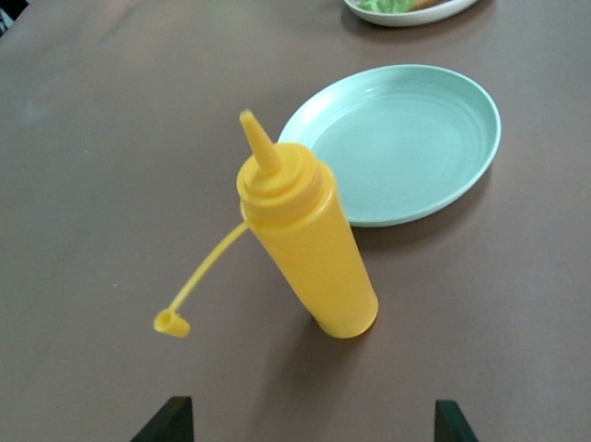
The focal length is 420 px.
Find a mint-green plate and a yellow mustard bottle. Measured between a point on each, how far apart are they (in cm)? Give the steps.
Mint-green plate: at (407, 136), depth: about 38.5 cm
Yellow mustard bottle: at (291, 205), depth: about 17.7 cm
Gap in the image plane: about 12.2 cm
Depth gap = 38.5 - 17.7 = 20.8 cm
Straight-line distance = sqrt(gap in the image plane^2 + depth gap^2) = sqrt(12.2^2 + 20.8^2) = 24.1 cm
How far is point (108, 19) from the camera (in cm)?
73.3
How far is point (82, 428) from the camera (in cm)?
30.3
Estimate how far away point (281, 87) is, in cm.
48.9
